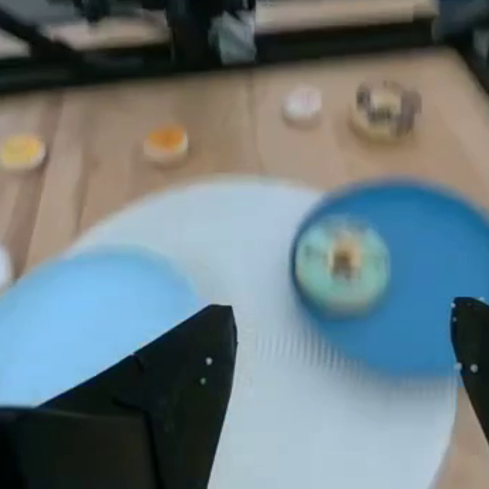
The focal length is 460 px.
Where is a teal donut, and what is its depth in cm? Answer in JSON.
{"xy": [342, 257], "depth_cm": 38.2}
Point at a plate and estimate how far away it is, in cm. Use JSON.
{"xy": [103, 298], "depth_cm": 39.9}
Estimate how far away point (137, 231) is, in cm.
45.3
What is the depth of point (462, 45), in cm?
63.5
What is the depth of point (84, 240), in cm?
44.6
